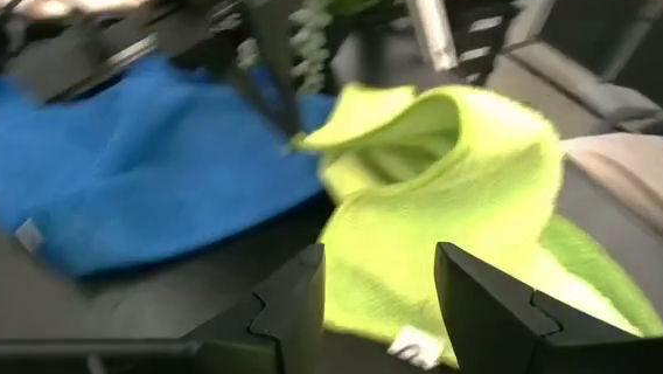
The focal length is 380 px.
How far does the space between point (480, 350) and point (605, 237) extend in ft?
0.686

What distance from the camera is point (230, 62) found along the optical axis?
18.7 centimetres

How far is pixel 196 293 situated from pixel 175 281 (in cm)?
1.4

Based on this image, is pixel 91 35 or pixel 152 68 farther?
pixel 152 68

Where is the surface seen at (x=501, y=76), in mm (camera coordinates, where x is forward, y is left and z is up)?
(2021, -923, 598)

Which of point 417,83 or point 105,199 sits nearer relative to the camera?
point 105,199

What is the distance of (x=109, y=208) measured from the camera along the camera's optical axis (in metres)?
0.191

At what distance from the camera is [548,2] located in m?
2.216

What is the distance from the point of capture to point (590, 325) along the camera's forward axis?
0.192 ft

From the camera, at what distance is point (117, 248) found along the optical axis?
0.186m

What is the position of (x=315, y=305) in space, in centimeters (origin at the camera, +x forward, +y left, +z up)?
(8.6, 0.4, -2.7)

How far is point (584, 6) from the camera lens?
6.659ft

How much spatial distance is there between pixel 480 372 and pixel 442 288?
24 millimetres

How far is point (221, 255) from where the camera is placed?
0.684 feet

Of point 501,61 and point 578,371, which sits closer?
point 578,371

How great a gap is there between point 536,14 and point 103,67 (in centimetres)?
270.5

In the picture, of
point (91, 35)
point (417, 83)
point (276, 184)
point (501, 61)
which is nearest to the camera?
point (91, 35)

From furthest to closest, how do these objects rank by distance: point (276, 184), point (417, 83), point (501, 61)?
point (501, 61) > point (417, 83) > point (276, 184)

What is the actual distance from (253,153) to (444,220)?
12.8cm

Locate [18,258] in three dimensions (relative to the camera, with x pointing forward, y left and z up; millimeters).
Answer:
(199, 161, -37)

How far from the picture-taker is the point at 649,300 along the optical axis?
0.200 m

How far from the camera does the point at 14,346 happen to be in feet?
0.117

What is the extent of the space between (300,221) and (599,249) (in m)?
0.184
